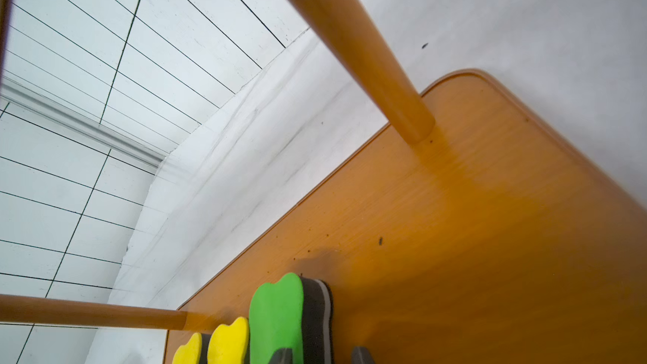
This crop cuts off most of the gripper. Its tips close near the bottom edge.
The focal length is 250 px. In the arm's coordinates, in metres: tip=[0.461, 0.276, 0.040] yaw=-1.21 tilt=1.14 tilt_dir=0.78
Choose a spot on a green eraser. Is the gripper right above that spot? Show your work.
Green eraser: pixel (274, 324)
Going straight down, the gripper lands at: (323, 362)
Gap right in the image ≈ -0.019 m
Gap up in the image ≈ 0.014 m
Image right, in the arm's axes = (cos(yaw), sin(yaw)) = (cos(-1.21), sin(-1.21)) = (0.353, -0.936)
Image up, in the arm's axes = (-sin(yaw), cos(yaw)) = (0.936, 0.353)
Move = gap right × image right + gap up × image up = -0.019 × (0.353, -0.936) + 0.014 × (0.936, 0.353) = (0.006, 0.023) m
Goal = tip + move = (0.461, 0.276) + (0.006, 0.023) = (0.467, 0.299) m
Distance to move = √(0.006² + 0.023²) = 0.024 m
Lined up (within 0.02 m)? 0.024 ≥ 0.02, so no
